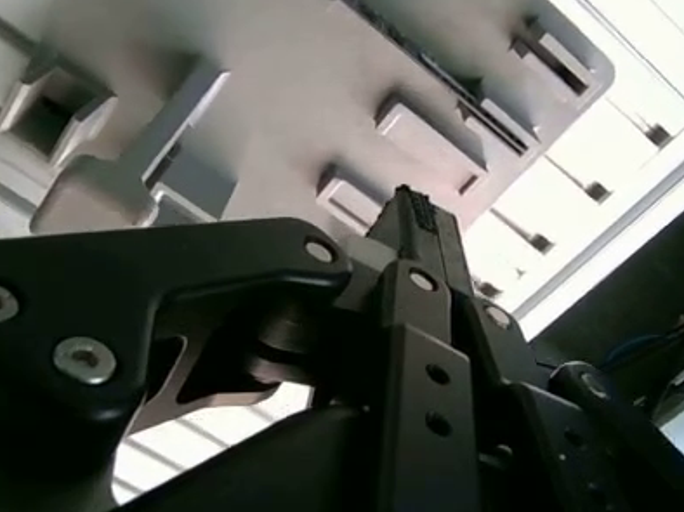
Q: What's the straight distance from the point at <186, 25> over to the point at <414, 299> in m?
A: Just about 0.242m.
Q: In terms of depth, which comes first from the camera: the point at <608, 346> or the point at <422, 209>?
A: The point at <422, 209> is closer.
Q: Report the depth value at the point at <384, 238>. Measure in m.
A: It's 0.154m away.
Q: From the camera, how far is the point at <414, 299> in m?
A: That's 0.116m.
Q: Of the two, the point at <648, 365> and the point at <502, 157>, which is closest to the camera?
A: I'd say the point at <502, 157>.
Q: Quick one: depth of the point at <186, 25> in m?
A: I'd estimate 0.315m.
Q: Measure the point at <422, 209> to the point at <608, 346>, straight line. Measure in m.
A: About 1.357m, straight-line.
